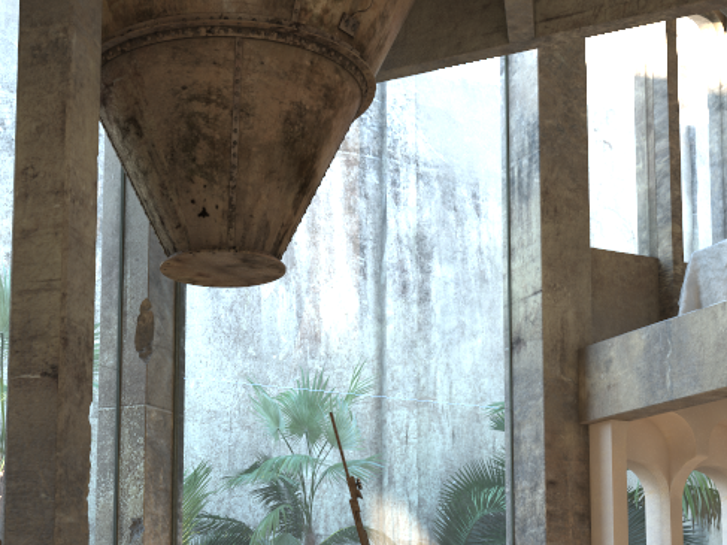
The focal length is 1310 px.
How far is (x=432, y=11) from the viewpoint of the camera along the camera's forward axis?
1066cm

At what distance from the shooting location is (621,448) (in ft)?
39.9

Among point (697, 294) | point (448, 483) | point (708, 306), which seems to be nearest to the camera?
point (708, 306)

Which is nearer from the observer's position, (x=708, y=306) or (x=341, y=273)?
(x=708, y=306)

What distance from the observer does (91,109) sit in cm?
691

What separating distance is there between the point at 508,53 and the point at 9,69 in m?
39.8

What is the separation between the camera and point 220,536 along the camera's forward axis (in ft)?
160

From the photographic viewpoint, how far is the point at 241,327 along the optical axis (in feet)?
168

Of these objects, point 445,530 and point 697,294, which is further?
point 445,530

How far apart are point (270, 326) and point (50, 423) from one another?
1843 inches

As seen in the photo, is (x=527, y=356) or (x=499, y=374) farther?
(x=499, y=374)

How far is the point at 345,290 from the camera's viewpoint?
55583 millimetres

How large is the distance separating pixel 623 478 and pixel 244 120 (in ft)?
18.7

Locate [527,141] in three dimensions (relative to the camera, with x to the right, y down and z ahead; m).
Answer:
(1.56, -1.22, 13.16)

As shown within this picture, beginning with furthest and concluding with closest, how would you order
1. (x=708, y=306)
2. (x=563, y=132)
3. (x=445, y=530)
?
(x=445, y=530) > (x=563, y=132) > (x=708, y=306)

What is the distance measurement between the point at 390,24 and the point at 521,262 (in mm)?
4476

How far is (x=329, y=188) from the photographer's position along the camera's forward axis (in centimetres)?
5632

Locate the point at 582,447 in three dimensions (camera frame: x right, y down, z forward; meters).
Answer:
(2.05, 1.63, 12.36)

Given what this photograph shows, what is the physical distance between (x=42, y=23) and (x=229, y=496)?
1782 inches

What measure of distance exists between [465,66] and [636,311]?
772 inches

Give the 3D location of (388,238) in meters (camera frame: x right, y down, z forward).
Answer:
(1.03, -1.37, 56.35)

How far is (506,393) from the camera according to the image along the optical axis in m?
47.8

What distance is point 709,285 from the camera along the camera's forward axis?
1210 centimetres
